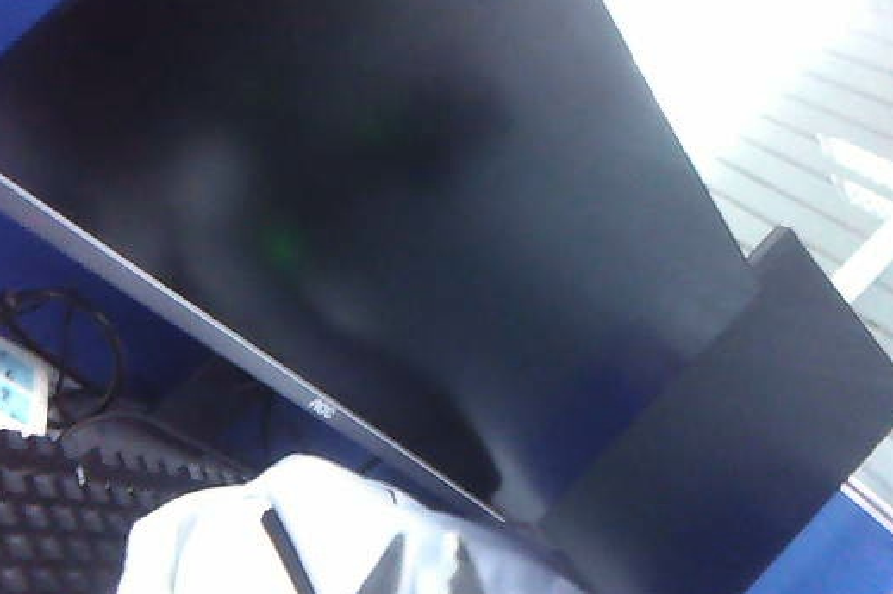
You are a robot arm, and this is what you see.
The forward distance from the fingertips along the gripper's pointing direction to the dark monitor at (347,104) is 41.3 centimeters.
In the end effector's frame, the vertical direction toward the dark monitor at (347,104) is down.
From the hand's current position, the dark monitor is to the left.
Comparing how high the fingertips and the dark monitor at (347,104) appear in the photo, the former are lower.
